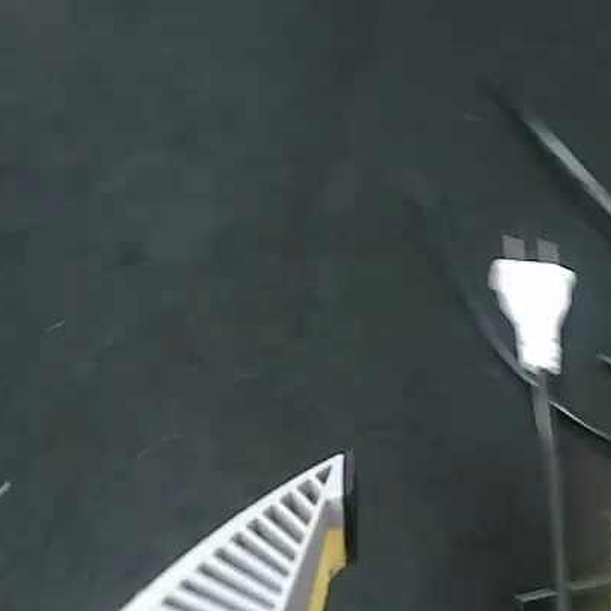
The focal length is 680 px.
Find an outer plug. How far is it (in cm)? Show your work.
Pixel: (530, 302)
Edges: (498, 299), (568, 311)
Size in the image = √((568 − 498)² + (311 − 299)²) = 71 px
Real size ≈ 2.4 cm
Depth = focal length × real size / size in the image = 680 × 2.4 / 71 = 23.0 cm
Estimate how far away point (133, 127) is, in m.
0.26
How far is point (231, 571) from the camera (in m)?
0.09
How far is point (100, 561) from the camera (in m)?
0.20
